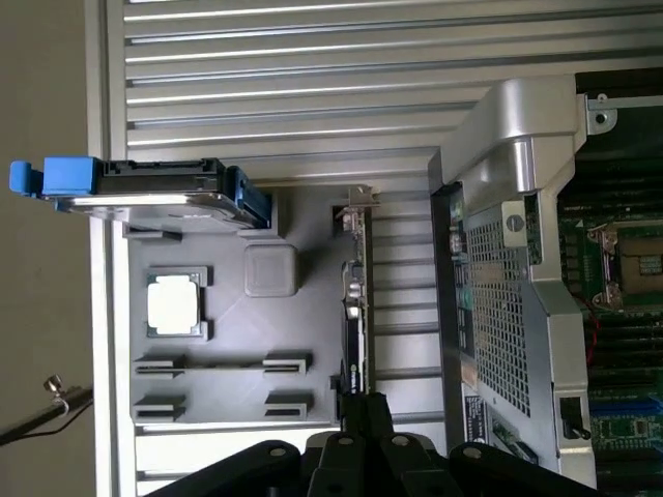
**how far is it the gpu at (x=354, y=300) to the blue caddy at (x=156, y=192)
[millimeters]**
149 mm.

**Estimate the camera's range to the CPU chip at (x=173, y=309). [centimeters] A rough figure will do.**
35 cm.

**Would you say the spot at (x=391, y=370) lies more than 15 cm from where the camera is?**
Yes.

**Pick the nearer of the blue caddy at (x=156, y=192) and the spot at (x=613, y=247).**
The blue caddy at (x=156, y=192).

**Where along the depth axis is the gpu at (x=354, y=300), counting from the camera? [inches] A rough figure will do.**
11 in.

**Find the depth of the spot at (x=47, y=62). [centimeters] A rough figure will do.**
135 cm.

